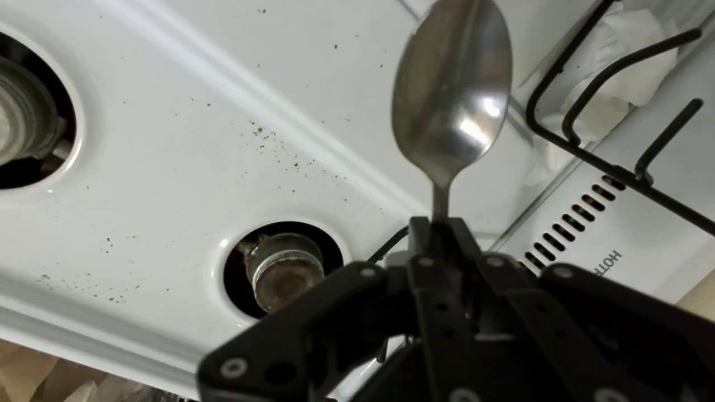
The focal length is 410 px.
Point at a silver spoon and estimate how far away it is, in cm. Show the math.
Pixel: (453, 81)
Edges: (393, 98), (504, 118)
Span in pixels = sqrt((504 - 393)^2 + (118 - 98)^2) = 113 px
Actual span ≈ 4.3 cm
Distance from the camera = focal length * actual span / span in pixels = 410 * 4.3 / 113 = 15.6 cm
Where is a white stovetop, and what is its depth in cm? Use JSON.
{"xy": [187, 71], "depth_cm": 27.1}
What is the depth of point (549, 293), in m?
0.105
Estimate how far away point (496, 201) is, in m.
0.353
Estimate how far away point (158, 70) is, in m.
0.266
